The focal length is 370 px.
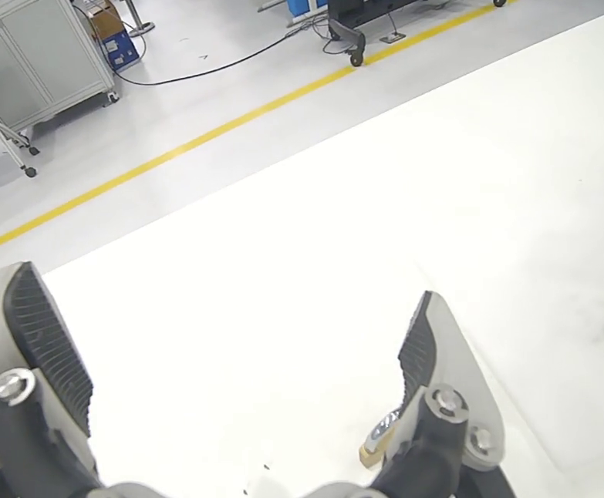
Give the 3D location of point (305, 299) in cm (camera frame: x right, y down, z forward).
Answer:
(0.4, 5.0, 36.5)

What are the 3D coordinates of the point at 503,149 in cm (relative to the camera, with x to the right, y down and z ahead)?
(22.6, -11.2, 45.7)

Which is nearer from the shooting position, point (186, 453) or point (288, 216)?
point (186, 453)

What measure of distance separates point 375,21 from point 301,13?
2.364ft

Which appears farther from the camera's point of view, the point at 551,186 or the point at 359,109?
the point at 359,109

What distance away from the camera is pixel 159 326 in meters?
0.370

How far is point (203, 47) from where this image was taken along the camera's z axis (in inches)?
130.07

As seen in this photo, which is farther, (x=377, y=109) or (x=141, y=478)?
(x=377, y=109)

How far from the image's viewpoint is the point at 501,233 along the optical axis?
380 millimetres

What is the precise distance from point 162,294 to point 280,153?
161.6cm

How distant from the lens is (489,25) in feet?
7.695

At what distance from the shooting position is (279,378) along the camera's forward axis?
12.39 inches

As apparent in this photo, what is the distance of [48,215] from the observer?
2049 mm

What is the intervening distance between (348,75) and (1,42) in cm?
247.1

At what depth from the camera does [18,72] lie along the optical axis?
8.348 feet

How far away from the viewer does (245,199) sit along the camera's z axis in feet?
1.583

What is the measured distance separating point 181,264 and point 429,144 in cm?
33.5

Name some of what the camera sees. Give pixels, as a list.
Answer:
- padlock (380, 439)
